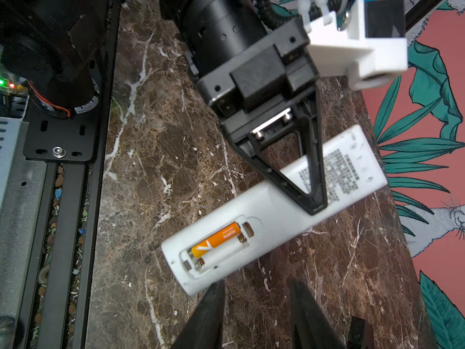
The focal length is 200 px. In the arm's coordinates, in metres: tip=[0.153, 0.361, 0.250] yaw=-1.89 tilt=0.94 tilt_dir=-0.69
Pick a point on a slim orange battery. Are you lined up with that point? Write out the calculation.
Slim orange battery: pixel (207, 245)
Where the gripper would land if lowered vertically: (183, 274)
Gap right in the image ≈ -0.009 m (measured parallel to the ground, though from here the point appears right of the landing spot)
Gap up in the image ≈ 0.025 m
Image right, in the arm's axes = (cos(yaw), sin(yaw)) = (cos(-1.89), sin(-1.89)) = (-0.314, -0.949)
Image up, in the arm's axes = (-sin(yaw), cos(yaw)) = (0.949, -0.314)
Move = gap right × image right + gap up × image up = -0.009 × (-0.314, -0.949) + 0.025 × (0.949, -0.314) = (0.027, 0.001) m
Goal = tip + move = (0.153, 0.361) + (0.027, 0.001) = (0.180, 0.362) m
Length of the move = √(0.027² + 0.001²) = 0.027 m
Lined up (within 0.02 m)? 0.027 ≥ 0.02, so no
